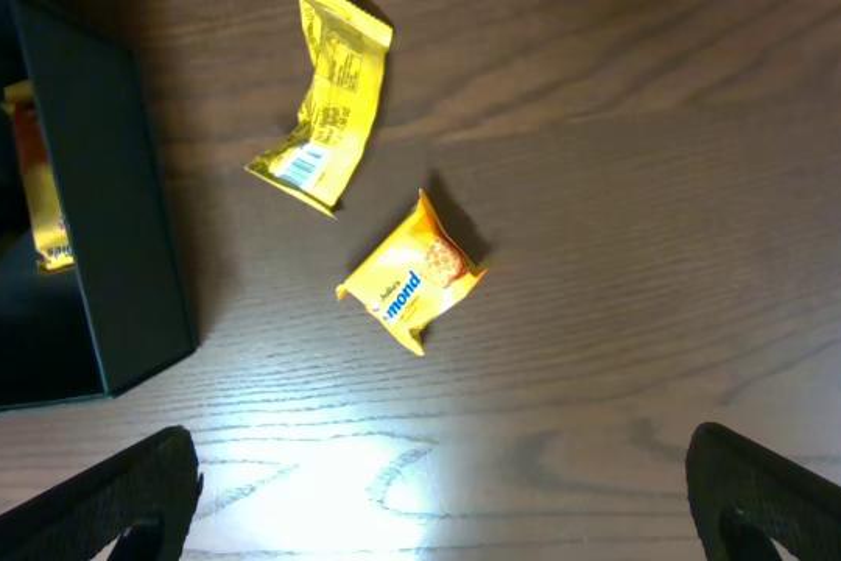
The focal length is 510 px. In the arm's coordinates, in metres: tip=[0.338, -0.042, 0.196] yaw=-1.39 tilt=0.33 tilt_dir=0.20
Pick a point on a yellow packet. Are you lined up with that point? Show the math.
Yellow packet: at (416, 275)
Spot straight below the gripper: (438, 309)
Offset right in the picture ~ -0.012 m
Offset up in the picture ~ 0.018 m
Picture right, in the arm's axes = (cos(yaw), sin(yaw)) = (cos(-1.39), sin(-1.39)) = (0.180, -0.984)
Picture up, in the arm's axes = (-sin(yaw), cos(yaw)) = (0.984, 0.180)
Move = offset right * picture right + offset up * picture up = -0.012 * (0.180, -0.984) + 0.018 * (0.984, 0.180) = (0.016, 0.015) m
Goal = tip + move = (0.338, -0.042) + (0.016, 0.015) = (0.354, -0.027) m
Distance to move = sqrt(0.016**2 + 0.015**2) = 0.022 m
Lined up (within 0.02 m)? 0.022 >= 0.02, so no
